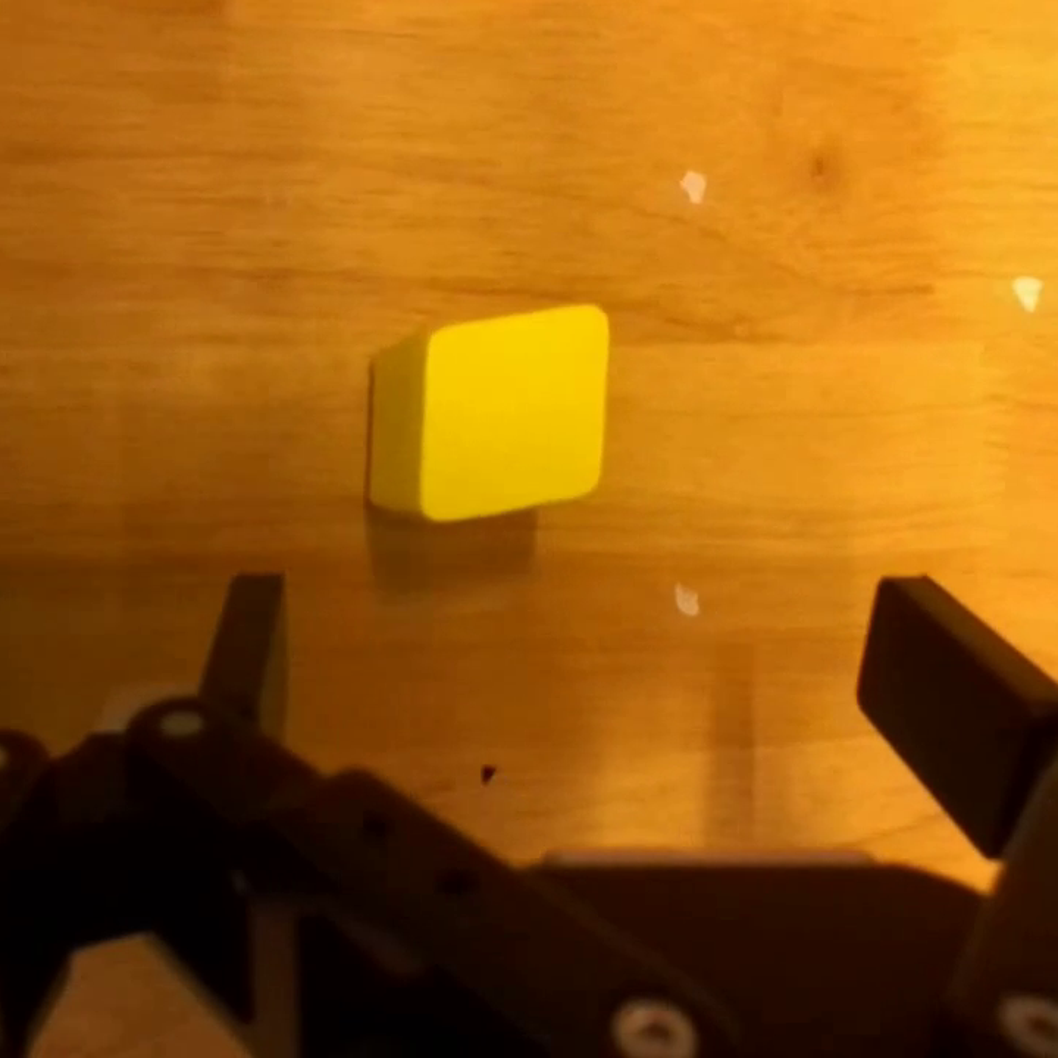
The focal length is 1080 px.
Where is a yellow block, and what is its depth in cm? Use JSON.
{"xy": [494, 384], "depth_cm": 16.4}
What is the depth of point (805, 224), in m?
0.210
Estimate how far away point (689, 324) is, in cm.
20.7
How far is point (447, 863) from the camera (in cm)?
8.7
